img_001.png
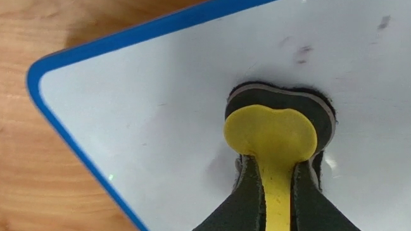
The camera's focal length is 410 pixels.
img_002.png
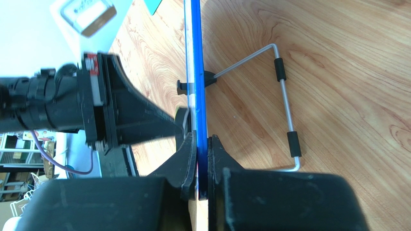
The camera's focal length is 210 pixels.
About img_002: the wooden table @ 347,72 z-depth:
20 cm.
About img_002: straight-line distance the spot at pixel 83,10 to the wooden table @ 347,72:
26 cm.
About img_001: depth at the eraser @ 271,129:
13 cm.
